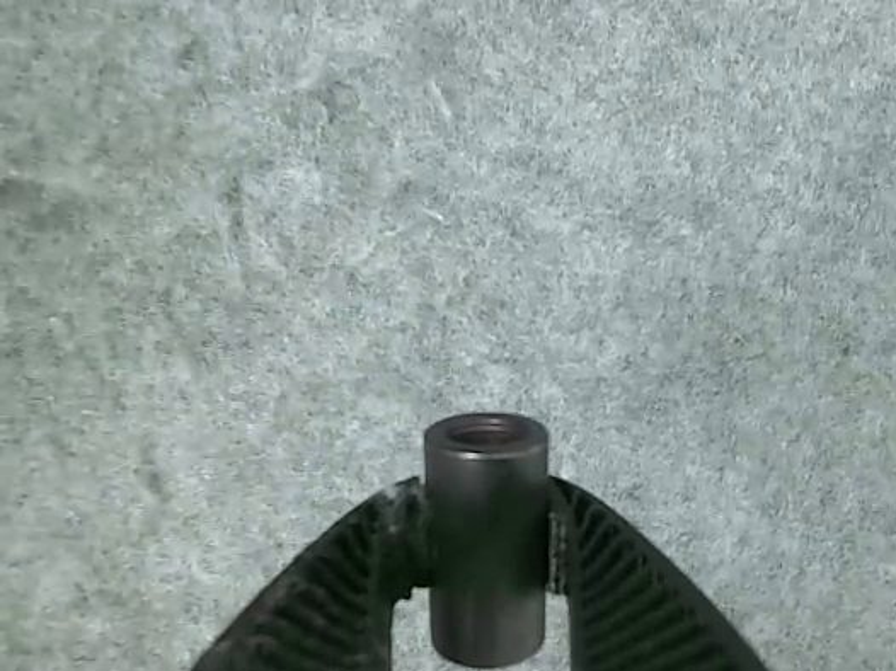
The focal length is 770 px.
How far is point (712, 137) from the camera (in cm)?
20.8
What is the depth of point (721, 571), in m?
0.230
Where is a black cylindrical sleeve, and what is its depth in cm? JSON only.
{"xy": [488, 564], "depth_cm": 12.5}
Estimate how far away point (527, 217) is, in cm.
20.5
